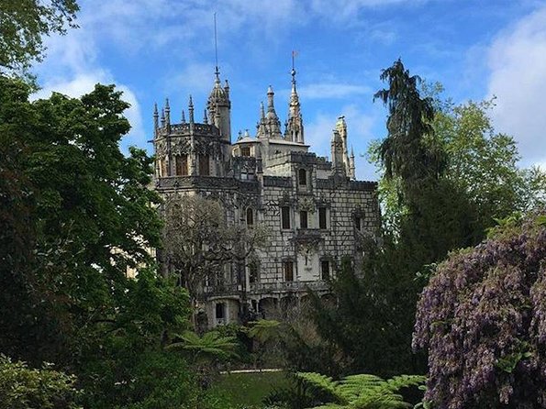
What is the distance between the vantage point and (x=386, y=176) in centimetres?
3028

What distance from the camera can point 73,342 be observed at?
11.6m

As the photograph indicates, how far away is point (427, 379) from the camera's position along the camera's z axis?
11728 millimetres

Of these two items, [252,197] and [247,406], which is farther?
[252,197]

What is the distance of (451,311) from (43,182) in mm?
8270

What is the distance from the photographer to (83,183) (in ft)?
49.0

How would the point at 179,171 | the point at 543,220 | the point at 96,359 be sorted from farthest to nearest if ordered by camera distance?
the point at 179,171 → the point at 96,359 → the point at 543,220

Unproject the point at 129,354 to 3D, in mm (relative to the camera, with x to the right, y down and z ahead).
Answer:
(-2997, 3141, 15422)

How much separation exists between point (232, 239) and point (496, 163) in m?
13.8

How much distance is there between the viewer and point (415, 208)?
649 inches

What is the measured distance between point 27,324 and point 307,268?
40276 millimetres

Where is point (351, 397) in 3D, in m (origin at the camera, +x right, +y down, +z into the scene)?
(1.26, 3.08, 11.79)

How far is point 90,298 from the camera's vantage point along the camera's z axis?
15028 mm

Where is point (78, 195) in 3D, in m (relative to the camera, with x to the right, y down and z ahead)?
(-3.99, -0.18, 15.11)

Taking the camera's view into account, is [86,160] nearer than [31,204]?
No

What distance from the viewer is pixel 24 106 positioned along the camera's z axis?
1530 cm

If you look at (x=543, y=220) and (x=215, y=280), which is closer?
(x=543, y=220)

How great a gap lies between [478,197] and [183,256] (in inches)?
773

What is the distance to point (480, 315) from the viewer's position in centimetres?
1064

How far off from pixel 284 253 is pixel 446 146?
15.1m

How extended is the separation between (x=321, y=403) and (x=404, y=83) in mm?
16541

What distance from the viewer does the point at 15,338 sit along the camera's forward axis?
9766mm

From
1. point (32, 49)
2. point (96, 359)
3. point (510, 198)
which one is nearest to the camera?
point (96, 359)
